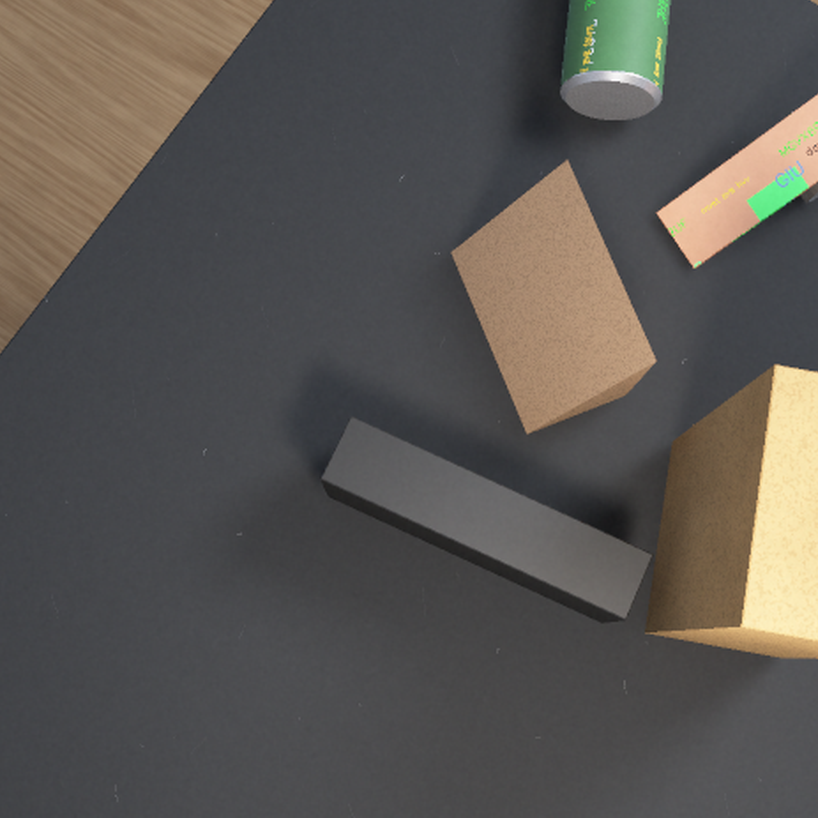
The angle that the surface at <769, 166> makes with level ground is 31 degrees.
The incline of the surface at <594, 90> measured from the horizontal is 90 degrees.
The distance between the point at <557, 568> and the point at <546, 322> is 15.8 cm.
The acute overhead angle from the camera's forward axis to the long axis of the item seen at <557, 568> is 68 degrees.
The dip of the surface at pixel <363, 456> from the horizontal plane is 0 degrees.
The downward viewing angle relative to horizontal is 79 degrees.
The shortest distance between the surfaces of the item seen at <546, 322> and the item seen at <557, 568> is 4.9 cm.
